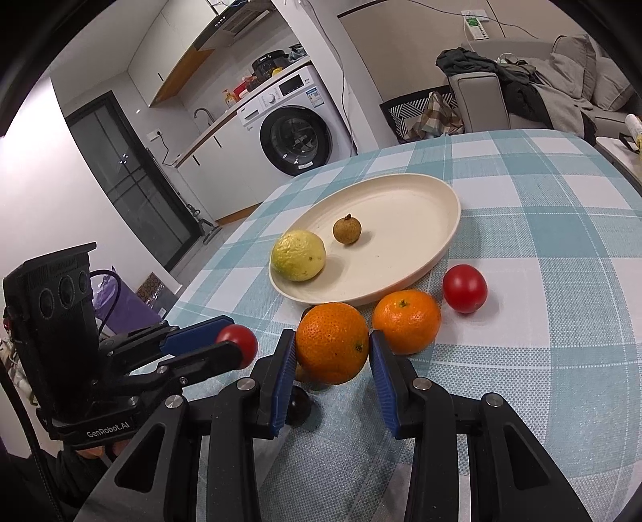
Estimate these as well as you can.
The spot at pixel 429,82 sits 1.137 m from the camera.
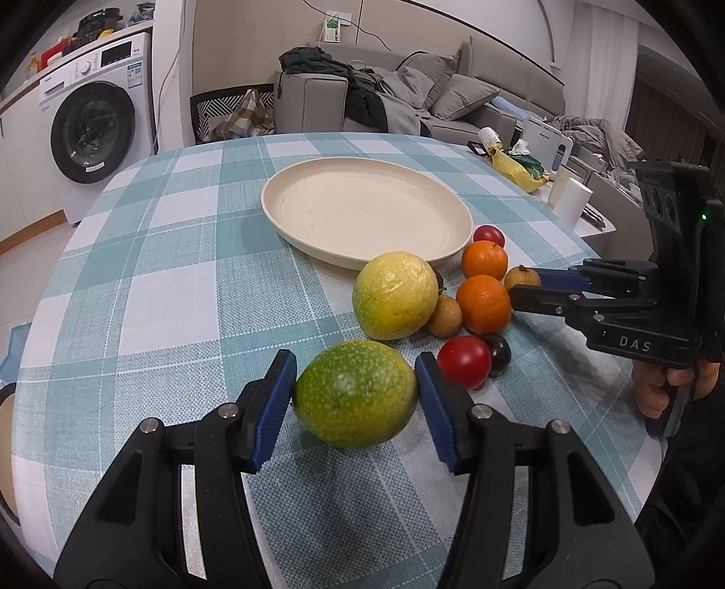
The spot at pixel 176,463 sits 0.062 m from the camera.
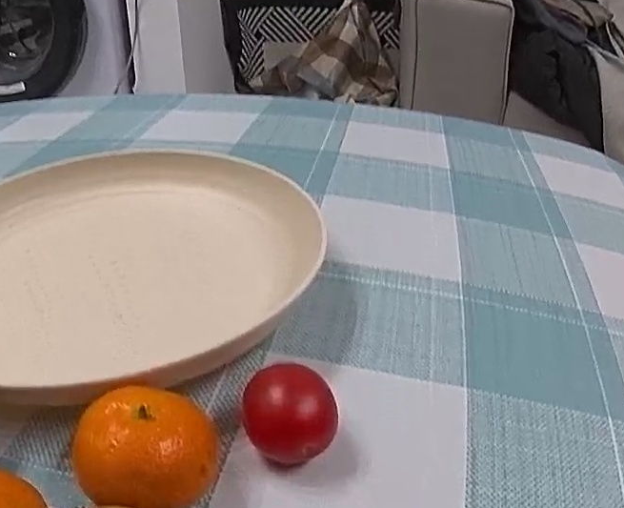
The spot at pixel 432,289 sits 0.265 m from the camera.
